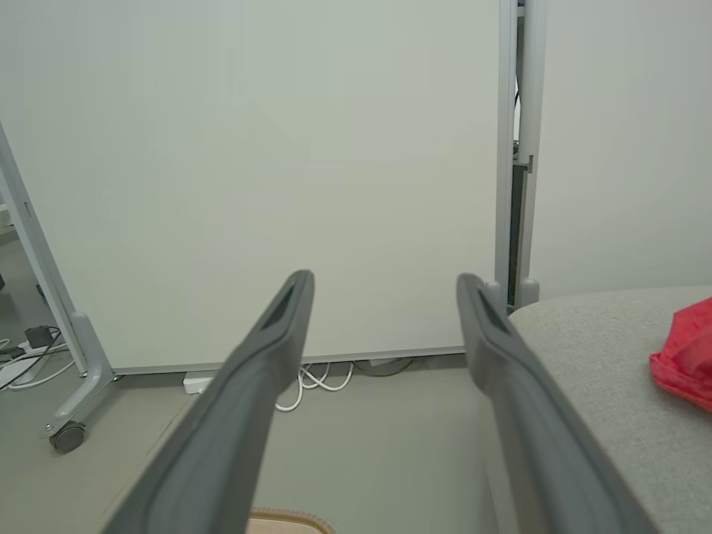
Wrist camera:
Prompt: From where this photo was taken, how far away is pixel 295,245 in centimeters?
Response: 78.3 cm

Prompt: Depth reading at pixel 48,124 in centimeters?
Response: 73.0 cm

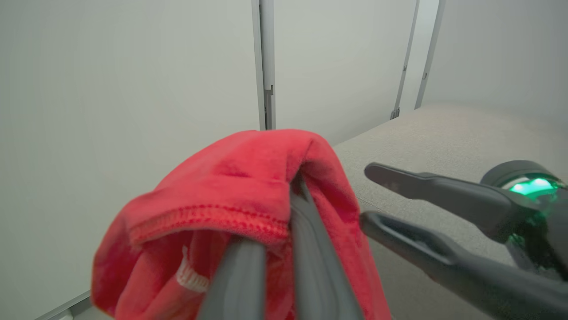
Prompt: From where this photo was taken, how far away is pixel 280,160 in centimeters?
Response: 8.0 cm

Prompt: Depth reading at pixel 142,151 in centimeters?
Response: 54.6 cm

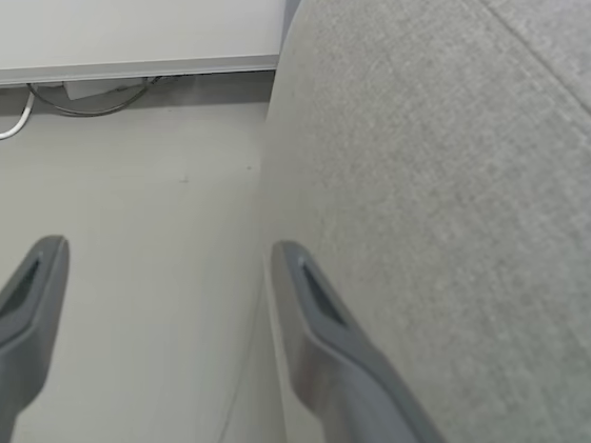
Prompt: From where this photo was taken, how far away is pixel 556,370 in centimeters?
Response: 11.3 cm

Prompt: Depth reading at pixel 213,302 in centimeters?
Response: 48.6 cm

